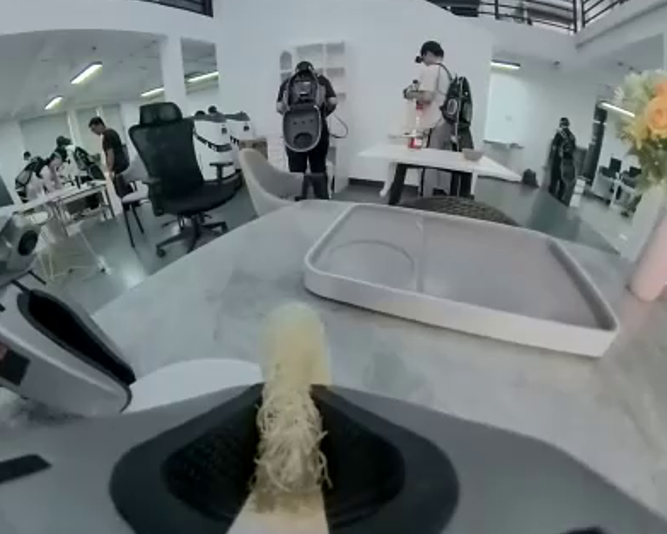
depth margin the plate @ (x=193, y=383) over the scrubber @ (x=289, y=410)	0.07 m
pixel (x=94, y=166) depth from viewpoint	2.36 m
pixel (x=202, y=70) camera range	3.19 m
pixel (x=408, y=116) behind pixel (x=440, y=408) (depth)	2.63 m
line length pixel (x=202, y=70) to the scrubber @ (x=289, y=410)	4.94 m
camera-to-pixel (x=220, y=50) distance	2.89 m
